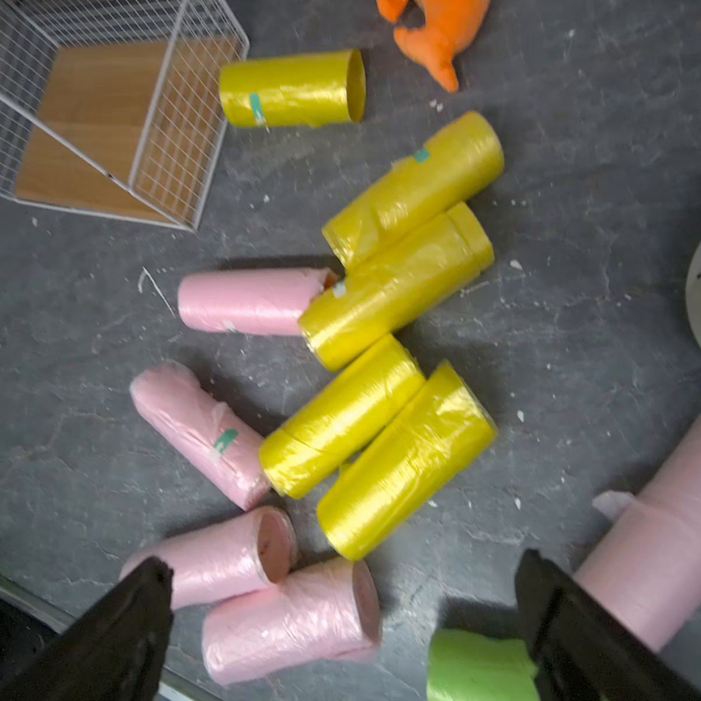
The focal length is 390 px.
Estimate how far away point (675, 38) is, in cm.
28.4
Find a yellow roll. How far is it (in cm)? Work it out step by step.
Position in the image: (441, 429)
Opposite edges: (329, 540), (473, 395)
Apparent size = sqrt((473 - 329)^2 + (540 - 395)^2) = 204 px
Physical size ≈ 13.0 cm
Distance = focal length * physical size / apparent size = 390 * 13.0 / 204 = 24.9 cm
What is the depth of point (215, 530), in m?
0.303
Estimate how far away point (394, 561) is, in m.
0.296
